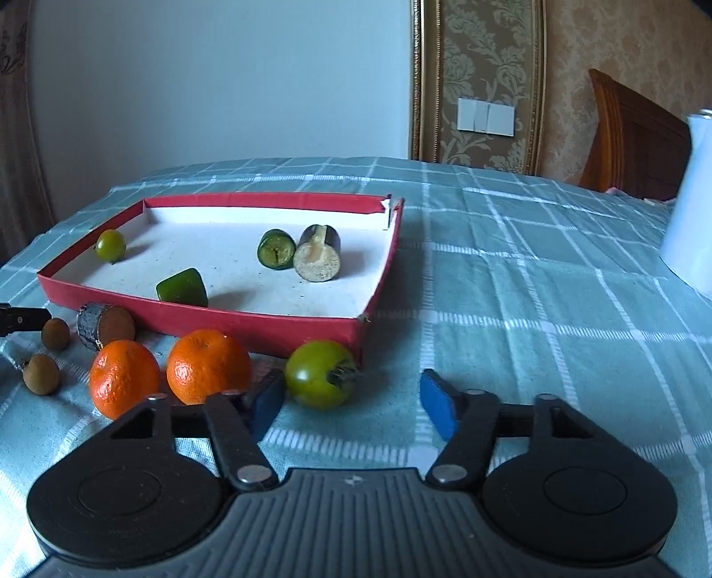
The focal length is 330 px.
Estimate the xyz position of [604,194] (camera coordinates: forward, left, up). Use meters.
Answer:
(0.543, -0.540, 0.219)

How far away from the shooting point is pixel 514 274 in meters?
0.26

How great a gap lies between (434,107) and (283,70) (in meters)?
0.40

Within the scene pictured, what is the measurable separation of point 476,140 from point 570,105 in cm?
41.2

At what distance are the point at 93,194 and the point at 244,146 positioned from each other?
567 mm

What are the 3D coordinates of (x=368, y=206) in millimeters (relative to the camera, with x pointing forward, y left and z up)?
(319, -16, 88)

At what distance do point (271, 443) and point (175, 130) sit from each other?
0.95m

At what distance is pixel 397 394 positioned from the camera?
0.17 m

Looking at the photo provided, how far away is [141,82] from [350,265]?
93.3 cm

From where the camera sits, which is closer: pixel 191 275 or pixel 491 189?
pixel 191 275

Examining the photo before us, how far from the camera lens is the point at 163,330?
0.19 meters

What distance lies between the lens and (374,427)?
148 millimetres

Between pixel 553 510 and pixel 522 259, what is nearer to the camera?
pixel 553 510

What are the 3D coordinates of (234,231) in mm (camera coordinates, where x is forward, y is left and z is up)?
(326, 123, 67)

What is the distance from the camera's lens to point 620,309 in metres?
0.22

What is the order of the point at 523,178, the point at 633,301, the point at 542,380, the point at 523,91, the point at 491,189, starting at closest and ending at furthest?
the point at 542,380 < the point at 633,301 < the point at 491,189 < the point at 523,178 < the point at 523,91

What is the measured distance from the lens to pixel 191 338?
149 millimetres

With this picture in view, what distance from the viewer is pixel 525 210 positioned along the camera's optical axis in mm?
399

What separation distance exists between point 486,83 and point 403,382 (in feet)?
2.83

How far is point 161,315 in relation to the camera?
183 millimetres

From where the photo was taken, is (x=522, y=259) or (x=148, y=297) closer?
(x=148, y=297)

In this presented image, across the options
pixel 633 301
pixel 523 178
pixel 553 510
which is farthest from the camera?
pixel 523 178

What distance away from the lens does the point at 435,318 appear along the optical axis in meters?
0.22
